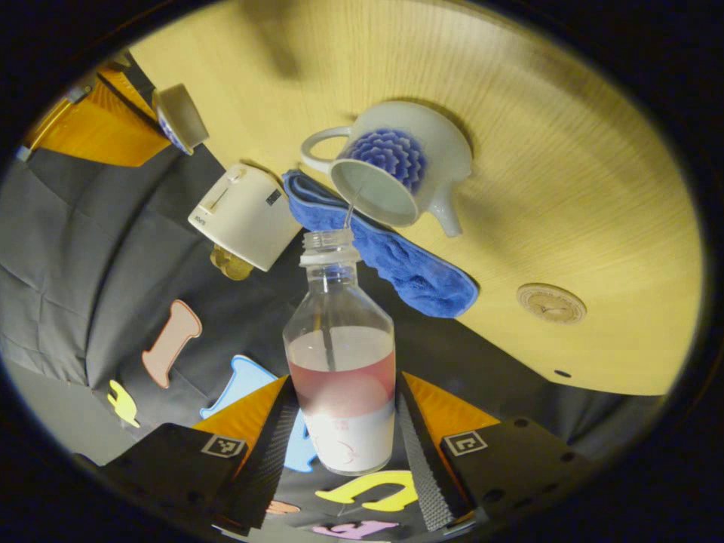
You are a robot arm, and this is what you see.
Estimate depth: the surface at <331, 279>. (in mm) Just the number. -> 107
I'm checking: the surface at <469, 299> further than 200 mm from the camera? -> Yes
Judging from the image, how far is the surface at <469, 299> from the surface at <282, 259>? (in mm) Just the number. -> 393
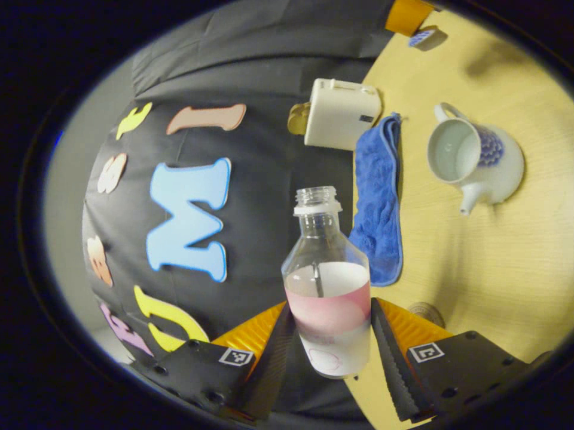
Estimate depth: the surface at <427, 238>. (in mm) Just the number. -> 199
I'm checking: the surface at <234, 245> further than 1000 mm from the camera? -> No
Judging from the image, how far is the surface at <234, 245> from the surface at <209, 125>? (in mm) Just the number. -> 378
